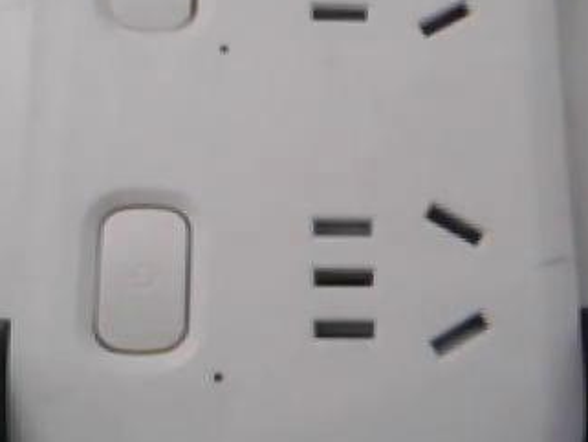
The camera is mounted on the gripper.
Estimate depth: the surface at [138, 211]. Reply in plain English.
The z-distance from the camera to the surface at [138, 211] is 0.107 metres.
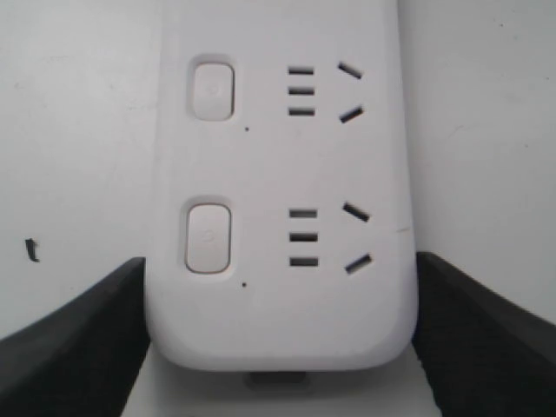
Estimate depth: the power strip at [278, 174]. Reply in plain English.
The z-distance from the camera to the power strip at [278, 174] is 0.110 metres.
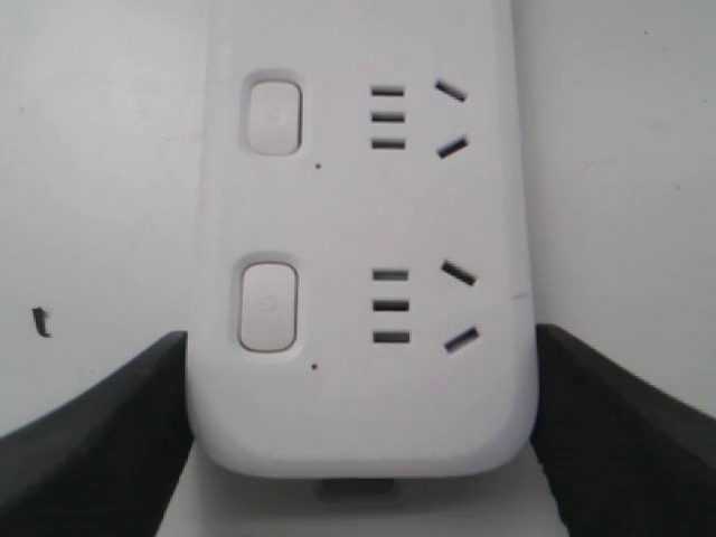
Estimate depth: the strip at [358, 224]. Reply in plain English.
The z-distance from the camera to the strip at [358, 224] is 0.110 metres.
